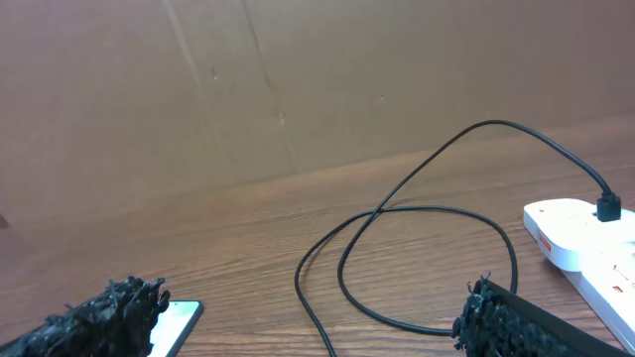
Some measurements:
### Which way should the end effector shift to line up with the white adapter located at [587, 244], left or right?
right

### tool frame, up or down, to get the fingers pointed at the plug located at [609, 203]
down

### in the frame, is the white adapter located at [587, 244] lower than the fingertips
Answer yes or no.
no

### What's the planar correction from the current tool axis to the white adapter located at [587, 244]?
8.5 inches to the right, 3.2 inches down

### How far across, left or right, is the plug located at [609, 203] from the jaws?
9.2 inches to the right

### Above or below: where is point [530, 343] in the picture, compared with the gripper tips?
below

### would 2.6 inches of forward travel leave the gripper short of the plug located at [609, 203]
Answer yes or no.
yes

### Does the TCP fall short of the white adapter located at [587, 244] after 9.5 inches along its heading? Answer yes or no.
no

